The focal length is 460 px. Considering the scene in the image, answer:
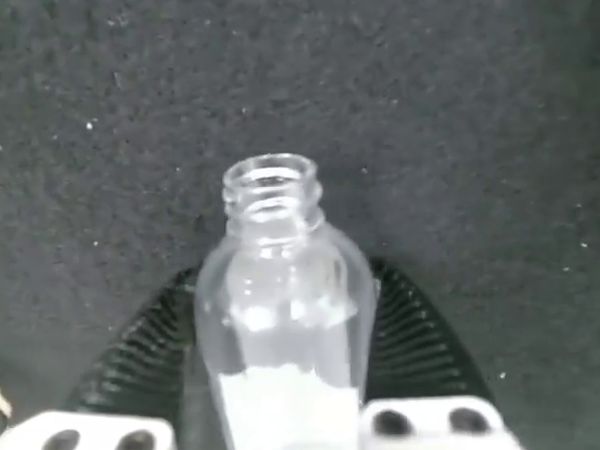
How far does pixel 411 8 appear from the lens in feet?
0.315

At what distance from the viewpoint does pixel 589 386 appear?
0.143 m

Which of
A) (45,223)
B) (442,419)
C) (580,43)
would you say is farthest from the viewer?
(45,223)

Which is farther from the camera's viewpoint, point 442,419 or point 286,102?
point 286,102

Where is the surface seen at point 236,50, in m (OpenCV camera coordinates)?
(-0.014, -0.039, 0.100)

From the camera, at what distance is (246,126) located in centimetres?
10.7

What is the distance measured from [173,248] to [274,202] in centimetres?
3.5

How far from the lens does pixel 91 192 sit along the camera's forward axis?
0.379 ft

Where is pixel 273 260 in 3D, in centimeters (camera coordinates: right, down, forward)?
(-0.6, 0.8, 10.8)

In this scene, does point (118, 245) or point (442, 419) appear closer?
point (442, 419)

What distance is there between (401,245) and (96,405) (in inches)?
3.15

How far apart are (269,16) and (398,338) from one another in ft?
0.243

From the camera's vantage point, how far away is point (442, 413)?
0.257 feet

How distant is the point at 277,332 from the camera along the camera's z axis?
0.106m

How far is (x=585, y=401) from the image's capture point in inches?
5.73

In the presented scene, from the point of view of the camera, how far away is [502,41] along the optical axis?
3.89 inches
